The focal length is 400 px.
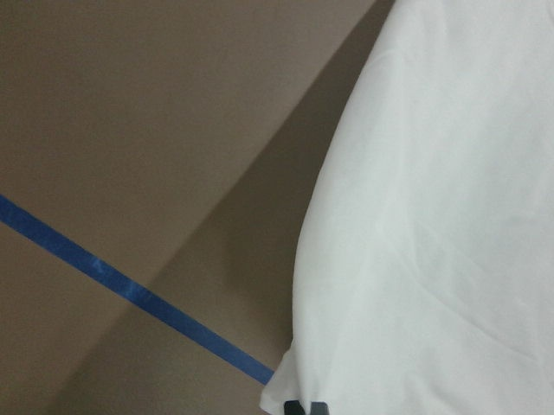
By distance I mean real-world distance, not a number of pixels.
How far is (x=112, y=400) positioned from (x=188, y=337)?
0.049 metres

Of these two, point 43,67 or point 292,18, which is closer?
point 43,67

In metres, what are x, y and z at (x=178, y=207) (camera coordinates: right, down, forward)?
(-0.053, -0.001, 0.215)

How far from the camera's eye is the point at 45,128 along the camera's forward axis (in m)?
0.188

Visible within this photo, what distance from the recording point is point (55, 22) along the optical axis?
7.32 inches

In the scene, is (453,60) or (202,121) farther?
(453,60)

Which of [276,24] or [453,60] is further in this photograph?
[453,60]

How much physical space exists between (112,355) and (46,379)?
3.1 centimetres

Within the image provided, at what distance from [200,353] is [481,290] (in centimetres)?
20.5

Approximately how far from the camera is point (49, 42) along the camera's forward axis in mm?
186

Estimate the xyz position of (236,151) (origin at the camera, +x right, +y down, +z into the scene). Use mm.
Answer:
(-23, -32, 224)

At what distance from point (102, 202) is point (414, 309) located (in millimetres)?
196

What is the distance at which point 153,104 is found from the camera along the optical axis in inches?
8.09

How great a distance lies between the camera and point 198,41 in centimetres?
21.2

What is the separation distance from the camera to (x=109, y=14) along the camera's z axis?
19.4cm

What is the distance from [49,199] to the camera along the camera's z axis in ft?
0.627

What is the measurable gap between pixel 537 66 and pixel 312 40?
0.193m

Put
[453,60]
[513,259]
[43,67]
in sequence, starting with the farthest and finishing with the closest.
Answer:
[513,259] → [453,60] → [43,67]

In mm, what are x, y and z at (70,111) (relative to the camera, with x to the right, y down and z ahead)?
(-98, -47, 191)

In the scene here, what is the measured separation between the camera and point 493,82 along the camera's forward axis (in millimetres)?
290

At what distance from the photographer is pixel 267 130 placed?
0.758ft

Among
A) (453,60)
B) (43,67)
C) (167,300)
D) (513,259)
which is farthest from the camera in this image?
(513,259)

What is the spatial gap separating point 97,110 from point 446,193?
0.731 ft
